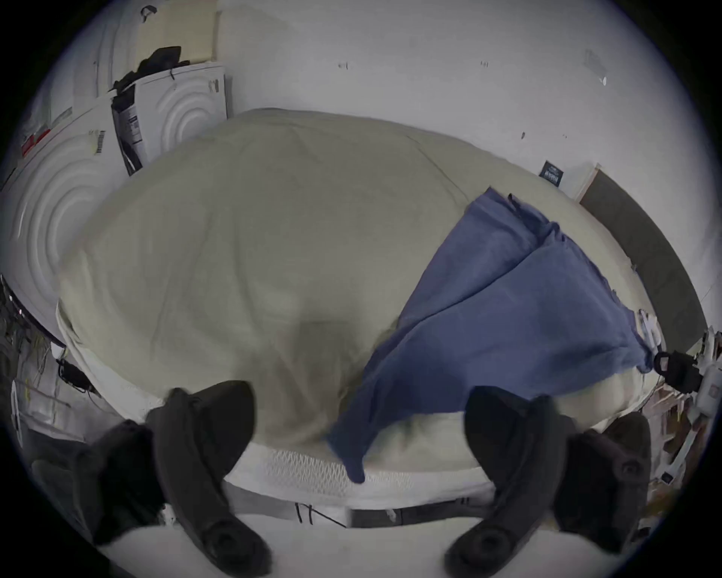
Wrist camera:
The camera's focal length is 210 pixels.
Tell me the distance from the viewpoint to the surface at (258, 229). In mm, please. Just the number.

222

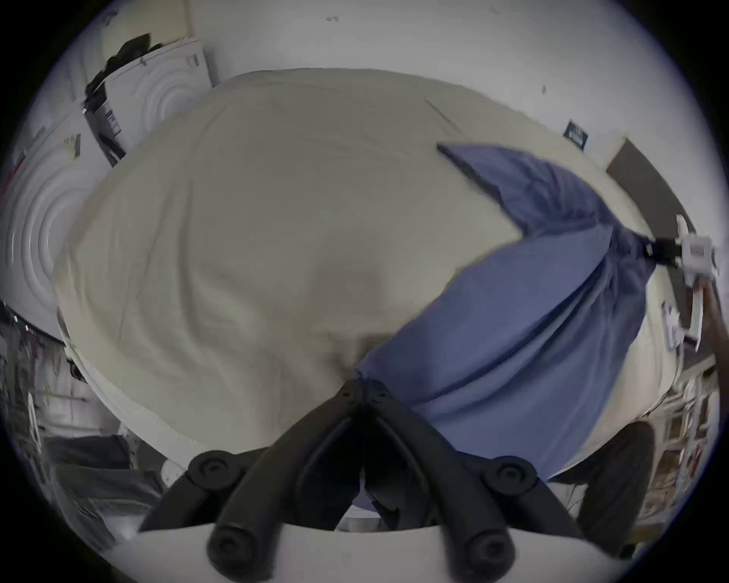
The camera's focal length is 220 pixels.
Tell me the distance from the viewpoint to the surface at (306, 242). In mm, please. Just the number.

163

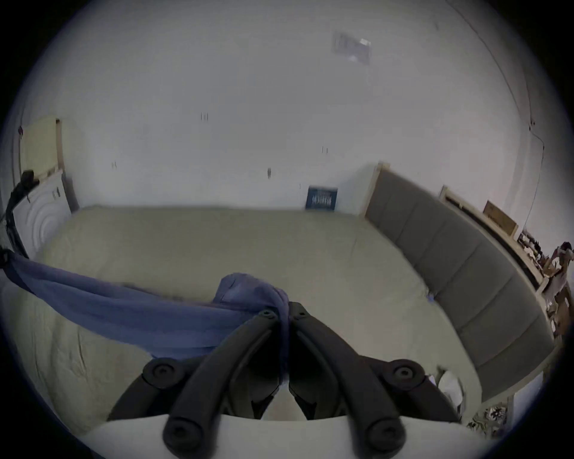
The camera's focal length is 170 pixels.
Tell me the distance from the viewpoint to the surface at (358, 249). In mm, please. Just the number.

578

